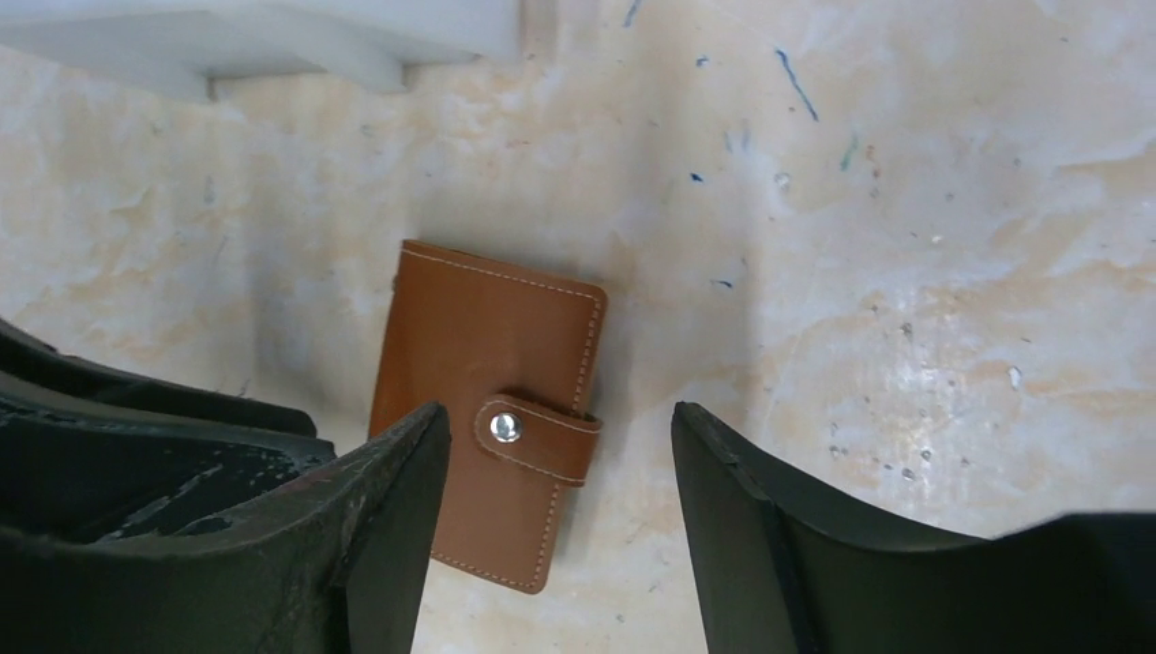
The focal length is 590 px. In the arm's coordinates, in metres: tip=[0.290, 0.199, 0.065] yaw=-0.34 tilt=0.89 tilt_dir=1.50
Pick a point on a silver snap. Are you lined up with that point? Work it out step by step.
Silver snap: at (503, 423)
Going straight down, the gripper lands at: (612, 389)
Offset right in the image ≈ -0.028 m
Offset up in the image ≈ -0.009 m
Image right, in the arm's axes = (cos(yaw), sin(yaw)) = (cos(-0.34), sin(-0.34)) = (0.943, -0.333)
Image up, in the arm's axes = (-sin(yaw), cos(yaw)) = (0.333, 0.943)
Move = offset right × image right + offset up × image up = -0.028 × (0.943, -0.333) + (-0.009) × (0.333, 0.943) = (-0.029, 0.001) m
Target = tip + move = (0.290, 0.199) + (-0.029, 0.001) = (0.261, 0.200) m
Length of the move = √((-0.029)² + 0.001²) = 0.029 m
Lined up (within 0.02 m)? 0.029 ≥ 0.02, so no
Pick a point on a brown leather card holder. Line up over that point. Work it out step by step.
Brown leather card holder: at (495, 323)
Going straight down, the gripper lands at: (612, 389)
Offset right in the image ≈ -0.033 m
Offset up in the image ≈ 0.022 m
Image right, in the arm's axes = (cos(yaw), sin(yaw)) = (cos(-0.34), sin(-0.34)) = (0.943, -0.333)
Image up, in the arm's axes = (-sin(yaw), cos(yaw)) = (0.333, 0.943)
Move = offset right × image right + offset up × image up = -0.033 × (0.943, -0.333) + 0.022 × (0.333, 0.943) = (-0.024, 0.032) m
Target = tip + move = (0.290, 0.199) + (-0.024, 0.032) = (0.266, 0.231) m
Length of the move = √((-0.024)² + 0.032²) = 0.040 m
Lined up already (within 0.02 m)? 0.040 ≥ 0.02, so no
